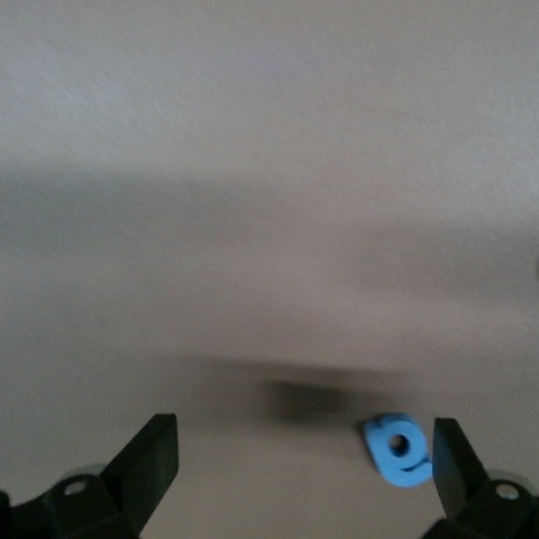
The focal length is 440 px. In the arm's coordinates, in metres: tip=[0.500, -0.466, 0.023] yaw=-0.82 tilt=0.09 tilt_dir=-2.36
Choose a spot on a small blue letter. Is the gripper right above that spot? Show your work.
Small blue letter: at (399, 448)
Going straight down, the gripper lands at: (310, 404)
Gap right in the picture ≈ 0.039 m
Gap up in the picture ≈ -0.021 m
Picture right, in the arm's axes = (cos(yaw), sin(yaw)) = (cos(-0.82), sin(-0.82)) = (0.682, -0.731)
Picture up, in the arm's axes = (-sin(yaw), cos(yaw)) = (0.731, 0.682)
Move = gap right × picture right + gap up × picture up = 0.039 × (0.682, -0.731) + (-0.021) × (0.731, 0.682) = (0.011, -0.043) m
Target = tip + move = (0.500, -0.466) + (0.011, -0.043) = (0.511, -0.509) m
Distance to move = √(0.011² + (-0.043)²) = 0.044 m
Lined up (within 0.02 m)? 0.044 ≥ 0.02, so no
